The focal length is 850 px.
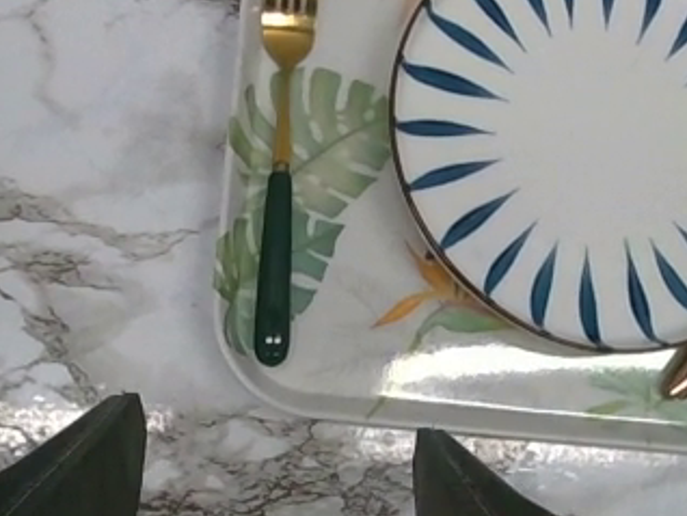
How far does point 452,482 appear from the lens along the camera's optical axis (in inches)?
4.50

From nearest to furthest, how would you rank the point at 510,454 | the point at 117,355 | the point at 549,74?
the point at 117,355, the point at 510,454, the point at 549,74

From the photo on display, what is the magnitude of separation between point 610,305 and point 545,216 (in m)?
0.05

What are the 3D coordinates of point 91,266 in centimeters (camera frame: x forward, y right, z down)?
(35.9, -10.8, 0.4)

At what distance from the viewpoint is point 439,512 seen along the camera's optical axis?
0.12 metres

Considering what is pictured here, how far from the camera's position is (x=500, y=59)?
39.8 cm

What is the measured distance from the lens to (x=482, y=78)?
1.292 ft

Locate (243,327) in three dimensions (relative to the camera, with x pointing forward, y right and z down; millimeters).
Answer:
(360, -43, 30)

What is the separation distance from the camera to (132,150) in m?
0.37

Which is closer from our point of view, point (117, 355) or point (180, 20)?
point (117, 355)

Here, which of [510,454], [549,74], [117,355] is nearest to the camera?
[117,355]

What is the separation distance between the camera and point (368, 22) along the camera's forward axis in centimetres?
40.1

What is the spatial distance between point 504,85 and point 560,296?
3.91 inches

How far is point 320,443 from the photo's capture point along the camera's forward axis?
361 mm

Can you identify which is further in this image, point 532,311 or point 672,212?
point 672,212

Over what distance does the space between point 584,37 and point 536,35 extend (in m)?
0.02

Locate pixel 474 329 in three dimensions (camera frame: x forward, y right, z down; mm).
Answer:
(378, 58, 32)

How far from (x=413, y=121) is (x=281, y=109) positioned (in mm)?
58

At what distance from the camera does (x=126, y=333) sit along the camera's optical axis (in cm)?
35.5

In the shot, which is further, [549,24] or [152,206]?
[549,24]

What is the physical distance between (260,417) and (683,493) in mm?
199

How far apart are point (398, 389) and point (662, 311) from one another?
123mm

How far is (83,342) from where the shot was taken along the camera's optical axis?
35.1 cm
